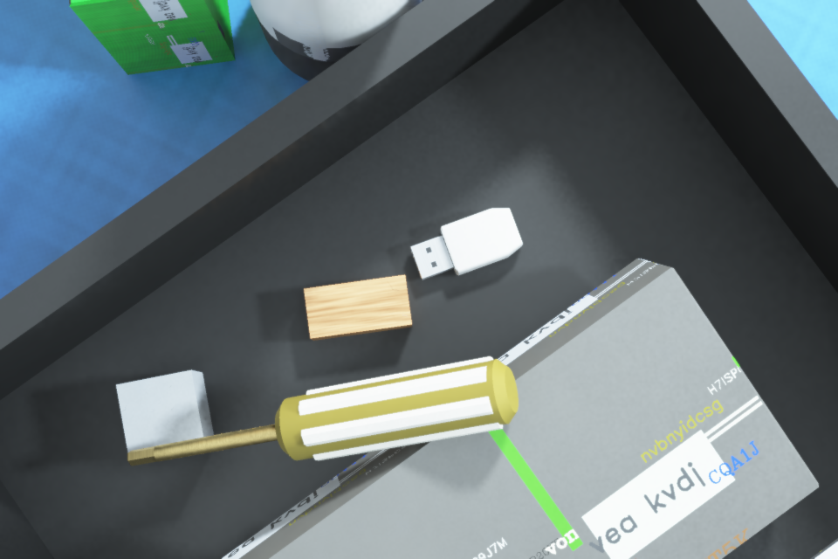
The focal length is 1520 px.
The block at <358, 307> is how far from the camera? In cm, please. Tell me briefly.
It's about 51.7 centimetres away.
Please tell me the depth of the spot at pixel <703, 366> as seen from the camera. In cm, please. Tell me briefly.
47.8 centimetres or so.
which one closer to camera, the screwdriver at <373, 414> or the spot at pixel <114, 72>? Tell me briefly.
Closer: the screwdriver at <373, 414>
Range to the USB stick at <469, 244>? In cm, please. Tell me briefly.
52.3 centimetres, roughly.
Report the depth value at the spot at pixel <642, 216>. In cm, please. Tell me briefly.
53.4 centimetres from the camera.
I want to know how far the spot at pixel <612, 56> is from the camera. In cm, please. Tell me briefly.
53.9 centimetres, roughly.
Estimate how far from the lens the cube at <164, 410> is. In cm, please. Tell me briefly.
Depth: 50.3 centimetres.
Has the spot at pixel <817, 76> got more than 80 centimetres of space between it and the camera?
nope
